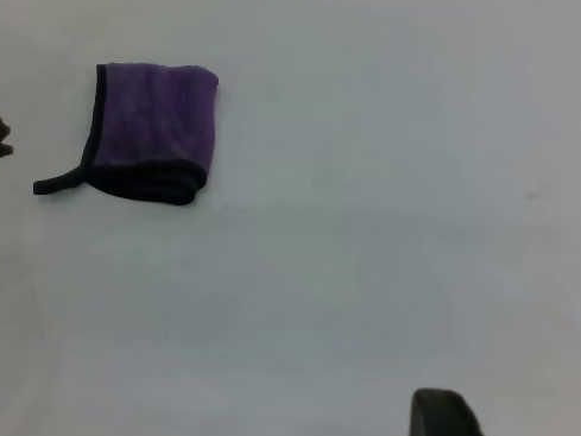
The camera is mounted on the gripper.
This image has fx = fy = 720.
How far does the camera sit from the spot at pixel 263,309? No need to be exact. Around 51 centimetres
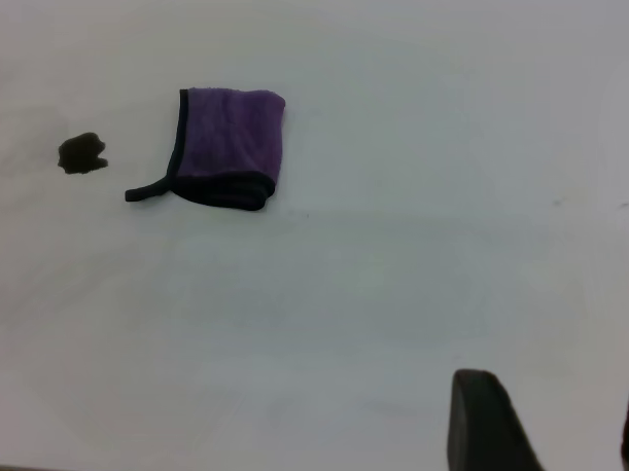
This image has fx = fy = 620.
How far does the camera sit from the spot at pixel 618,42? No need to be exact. Around 65 centimetres
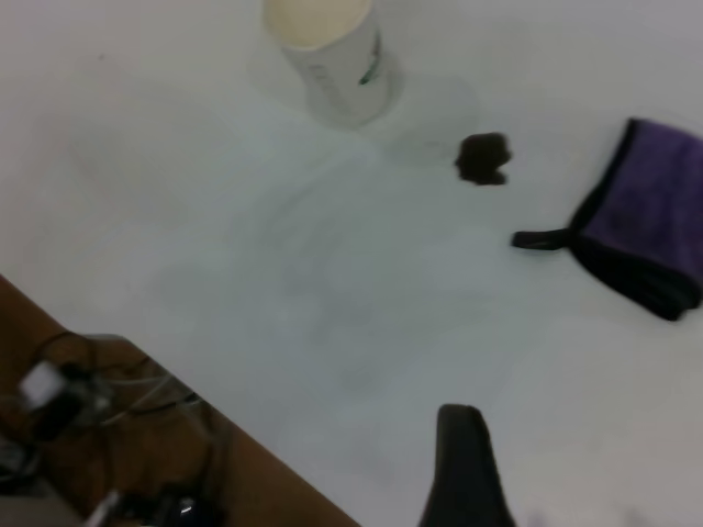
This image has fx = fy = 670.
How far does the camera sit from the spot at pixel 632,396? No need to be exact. Around 44 centimetres
